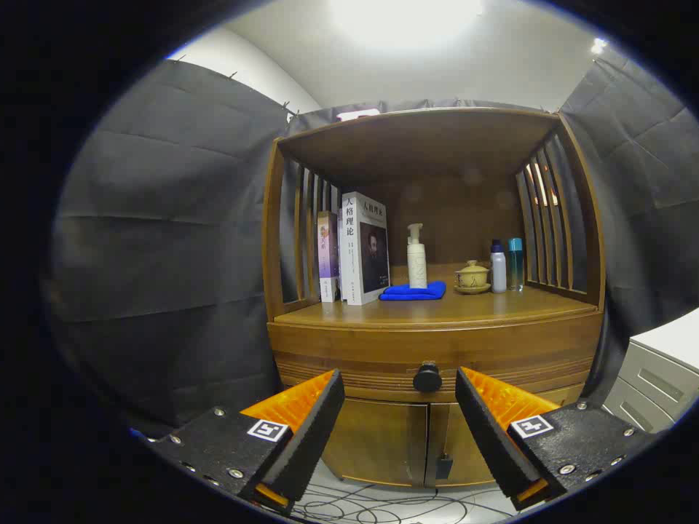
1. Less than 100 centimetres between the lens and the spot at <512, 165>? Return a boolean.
True
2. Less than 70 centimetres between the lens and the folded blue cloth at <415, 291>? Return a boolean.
True
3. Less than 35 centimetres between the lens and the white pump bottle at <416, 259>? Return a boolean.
False
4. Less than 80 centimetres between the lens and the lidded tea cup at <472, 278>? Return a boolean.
True
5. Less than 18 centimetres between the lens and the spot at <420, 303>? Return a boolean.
False
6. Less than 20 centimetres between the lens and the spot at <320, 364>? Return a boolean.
False
